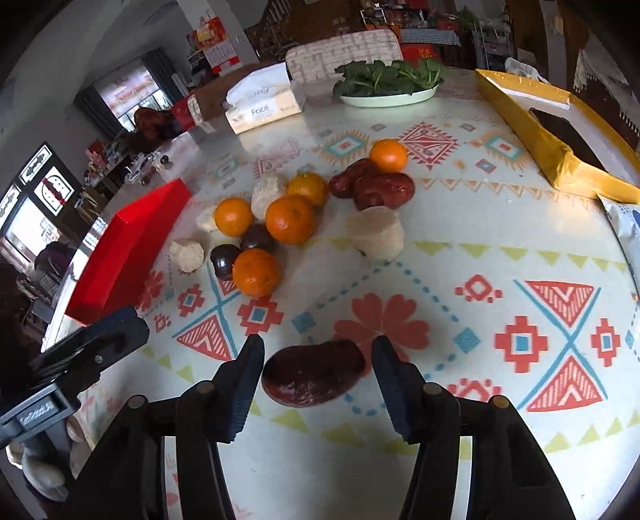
Relative to the photo, should the dark red date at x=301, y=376 be pushed down or up so it arrives at the tangerine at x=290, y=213? Answer in JSON. -> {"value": "up"}
Which way does the tissue box at x=272, y=103 need to move relative to the camera to reach the dark red date, farther or closer? Answer in JSON. -> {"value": "closer"}
Would a finger opening of 0.05 metres be too small for the tangerine? Answer in JSON. -> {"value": false}
So if the tangerine at x=290, y=213 were to go to where the tissue box at x=272, y=103 is, what's that move in the camera's left/right, up/down and forward/back? In metres, please. Positive means right and up and forward. Answer in JSON. -> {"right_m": -0.060, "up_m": 0.261, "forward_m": 0.186}
